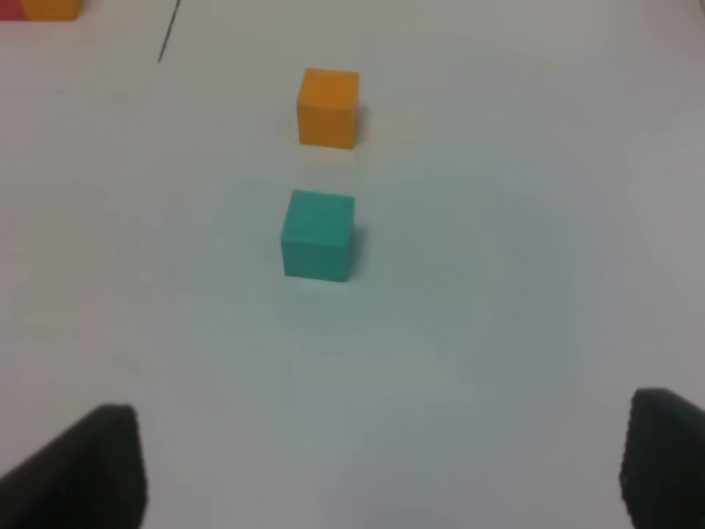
What side-to-side motion aligns the claw with the orange block near 328,107? Use a full sentence.
Taken left-right from the claw, the orange block near 328,107 is located 0.9 centimeters left.
What side-to-side motion aligns the claw with the green block near 317,234? Use a full sentence.
Taken left-right from the claw, the green block near 317,234 is located 1.6 centimeters left.
Still short of the orange block near 328,107 after the jaws advance 20 centimeters straight ahead? Yes or no?
yes
how far ahead of the gripper tips is the green block near 317,234 along its axis
Use a full sentence.
Depth-wise, along the approach, the green block near 317,234 lies in front of the fingers by 28.1 centimeters.
